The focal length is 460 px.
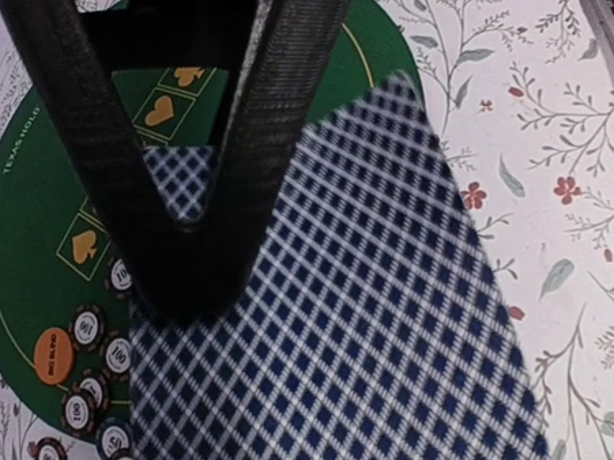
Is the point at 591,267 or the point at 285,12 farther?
the point at 591,267

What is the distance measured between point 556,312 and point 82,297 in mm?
346

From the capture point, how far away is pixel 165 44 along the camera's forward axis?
0.116 metres

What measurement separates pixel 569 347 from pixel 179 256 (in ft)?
0.812

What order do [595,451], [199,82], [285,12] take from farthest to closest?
1. [199,82]
2. [595,451]
3. [285,12]

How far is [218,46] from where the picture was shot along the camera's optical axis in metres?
0.121

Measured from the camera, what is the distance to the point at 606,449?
208 mm

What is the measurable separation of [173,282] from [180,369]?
0.58 inches

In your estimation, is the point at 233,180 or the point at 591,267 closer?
the point at 233,180

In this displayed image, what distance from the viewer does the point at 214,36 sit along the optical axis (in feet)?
0.394

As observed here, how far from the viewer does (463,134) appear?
0.298 meters

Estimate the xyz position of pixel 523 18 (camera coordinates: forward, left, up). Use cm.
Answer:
(31.2, -17.1, 16.5)

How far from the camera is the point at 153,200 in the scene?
0.213 ft

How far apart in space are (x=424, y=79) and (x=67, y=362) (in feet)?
1.155

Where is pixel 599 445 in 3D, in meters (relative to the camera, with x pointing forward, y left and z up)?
(0.210, -0.168, -0.121)

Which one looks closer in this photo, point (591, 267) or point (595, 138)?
point (591, 267)

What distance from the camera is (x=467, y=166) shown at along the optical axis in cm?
29.0

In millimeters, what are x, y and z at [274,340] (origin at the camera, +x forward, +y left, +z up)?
(70, 5, -17)

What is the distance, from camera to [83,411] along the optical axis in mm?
307

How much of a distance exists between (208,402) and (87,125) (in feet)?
0.151

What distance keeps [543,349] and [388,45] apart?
243 mm

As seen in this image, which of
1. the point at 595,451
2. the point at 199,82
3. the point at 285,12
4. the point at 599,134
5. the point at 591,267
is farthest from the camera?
the point at 199,82

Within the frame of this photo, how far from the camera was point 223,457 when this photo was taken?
0.067 meters
